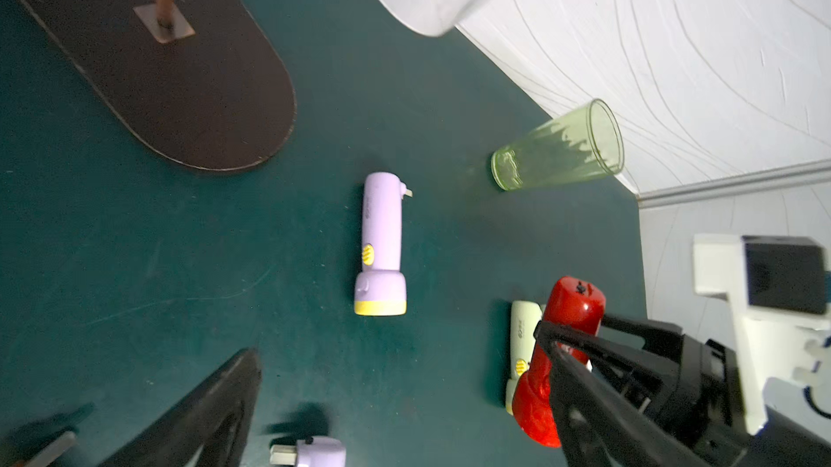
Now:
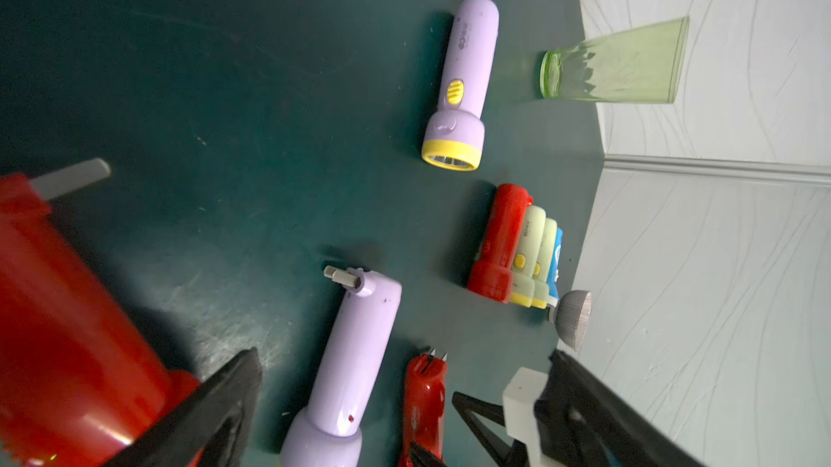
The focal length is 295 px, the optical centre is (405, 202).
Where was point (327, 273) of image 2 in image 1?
[271, 455]
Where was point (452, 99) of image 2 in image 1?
[367, 262]
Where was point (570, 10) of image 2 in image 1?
[513, 106]
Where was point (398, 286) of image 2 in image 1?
[339, 453]
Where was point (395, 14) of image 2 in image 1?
[306, 216]
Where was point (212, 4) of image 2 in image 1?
[152, 288]
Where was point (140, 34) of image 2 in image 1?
[104, 330]
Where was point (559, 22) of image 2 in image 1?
[502, 122]
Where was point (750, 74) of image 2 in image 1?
[737, 91]
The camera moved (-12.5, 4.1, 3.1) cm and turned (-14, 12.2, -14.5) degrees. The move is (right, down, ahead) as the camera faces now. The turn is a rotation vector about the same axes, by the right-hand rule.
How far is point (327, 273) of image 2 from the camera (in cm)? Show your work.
Same point in image 1: (271, 455)
Lens distortion: small, but non-square pixels can throw off triangulation
Estimated depth ≈ 18.3 cm
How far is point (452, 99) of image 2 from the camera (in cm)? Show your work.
Same point in image 1: (367, 262)
Lens distortion: small
With the camera's turn undone = (367, 262) rotated by (14, -12.2, 14.5) degrees = (296, 171)
Shift in x = 296 - 452 = -156 px
Pixels from centre = 296 - 405 = -109 px
Depth = (focal length × move right - pixels from centre × move ahead) / shift = (295 × (-12.5) - (-109) × 3.1) / (-156) = (-3687.5 - (-337.9)) / (-156) = -3349.6 / (-156) = 21.5 cm
